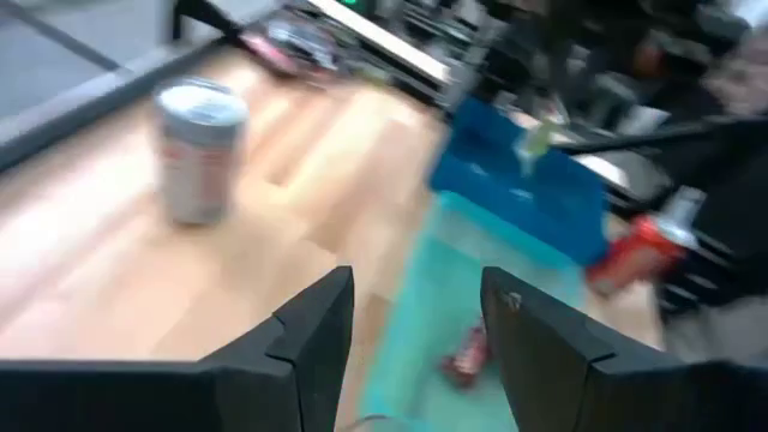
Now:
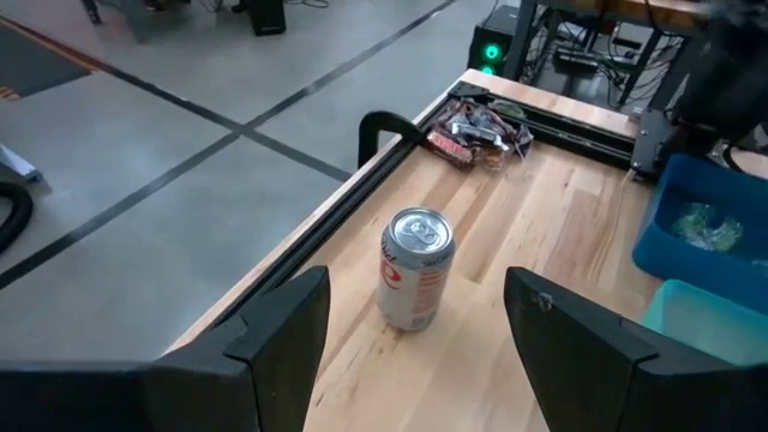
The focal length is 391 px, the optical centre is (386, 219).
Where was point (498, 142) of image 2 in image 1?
[322, 59]
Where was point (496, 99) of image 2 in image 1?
[329, 19]
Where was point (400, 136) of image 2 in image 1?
[218, 32]
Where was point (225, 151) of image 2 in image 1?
out of view
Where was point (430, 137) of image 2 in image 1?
[254, 40]
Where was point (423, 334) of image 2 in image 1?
[210, 231]
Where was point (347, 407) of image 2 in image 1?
[105, 298]
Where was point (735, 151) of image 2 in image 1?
[517, 111]
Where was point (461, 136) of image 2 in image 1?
[286, 45]
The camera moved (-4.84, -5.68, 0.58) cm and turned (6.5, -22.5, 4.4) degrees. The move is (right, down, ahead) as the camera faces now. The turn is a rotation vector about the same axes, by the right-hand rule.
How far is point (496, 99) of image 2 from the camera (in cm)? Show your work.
Same point in image 1: (329, 19)
Lens distortion: small
Corrected for the turn = (329, 19) rotated by (-6.5, 22.5, -4.4) degrees = (471, 69)
Parallax in y = 69 - 99 = -30 px
Pixels from centre = 69 - 219 = -150 px
Depth = (focal length × move down - pixels from centre × move ahead) / parallax = (391 × (-5.68) - (-150) × 0.58) / (-30) = (-2220.88 - (-87)) / (-30) = -2133.88 / (-30) = 71.1 cm
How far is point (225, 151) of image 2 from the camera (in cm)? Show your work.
Same point in image 1: out of view, so can't triangulate
Depth ≈ 203.4 cm
